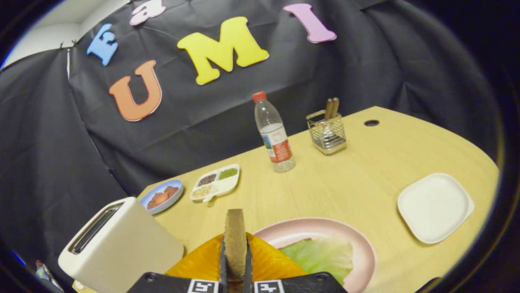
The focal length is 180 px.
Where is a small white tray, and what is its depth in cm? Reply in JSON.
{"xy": [221, 186], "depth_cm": 49.6}
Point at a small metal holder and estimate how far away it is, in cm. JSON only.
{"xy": [328, 136], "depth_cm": 42.4}
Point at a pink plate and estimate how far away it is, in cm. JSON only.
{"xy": [284, 233], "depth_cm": 24.5}
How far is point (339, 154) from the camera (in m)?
0.42
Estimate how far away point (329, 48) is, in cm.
63.6
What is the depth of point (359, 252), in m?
0.14
